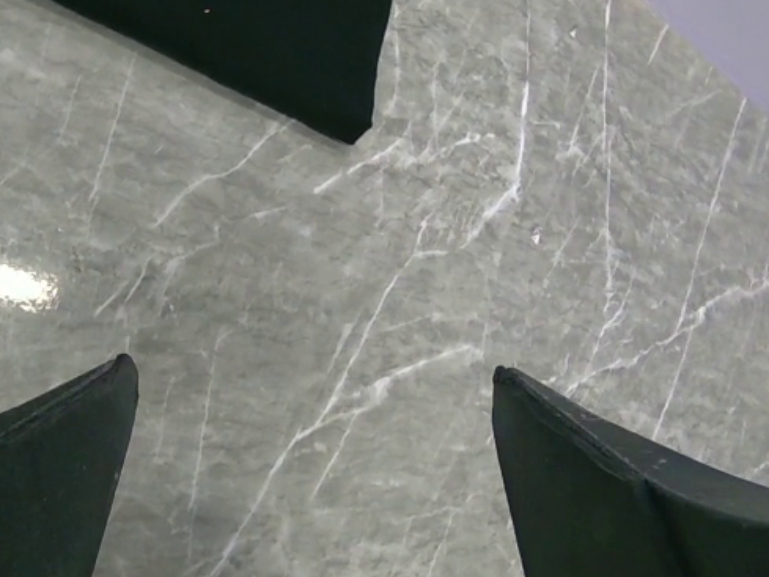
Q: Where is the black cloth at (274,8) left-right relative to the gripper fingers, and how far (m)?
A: left by 0.037 m
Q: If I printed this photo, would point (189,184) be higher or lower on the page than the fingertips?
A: higher
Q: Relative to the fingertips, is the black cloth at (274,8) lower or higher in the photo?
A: higher
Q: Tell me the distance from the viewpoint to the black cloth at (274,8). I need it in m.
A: 0.373 m
